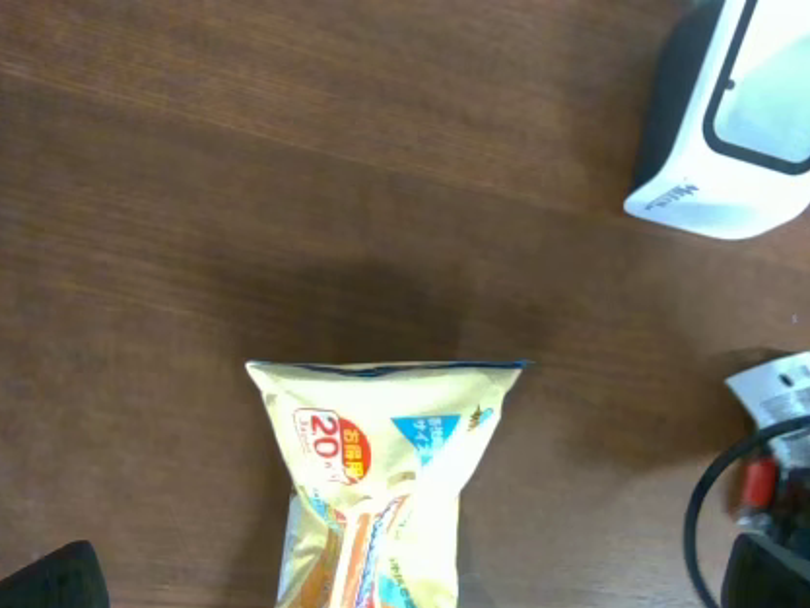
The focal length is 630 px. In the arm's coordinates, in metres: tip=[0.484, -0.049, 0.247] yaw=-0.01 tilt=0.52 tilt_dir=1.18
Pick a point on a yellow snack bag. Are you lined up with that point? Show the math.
Yellow snack bag: pixel (385, 426)
Spot straight below the gripper: (329, 437)
Error right in the image ≈ 0.026 m
Error up in the image ≈ 0.004 m
Image right, in the arm's axes = (cos(yaw), sin(yaw)) = (cos(-0.01), sin(-0.01)) = (1.000, -0.010)
Image up, in the arm's axes = (-sin(yaw), cos(yaw)) = (0.010, 1.000)
Move = error right * image right + error up * image up = 0.026 * (1.000, -0.010) + 0.004 * (0.010, 1.000) = (0.026, 0.004) m
New position = tip + move = (0.484, -0.049) + (0.026, 0.004) = (0.510, -0.045) m
Length of the move = sqrt(0.026^2 + 0.004^2) = 0.026 m
Lined up (within 0.02 m)? 0.026 >= 0.02, so no
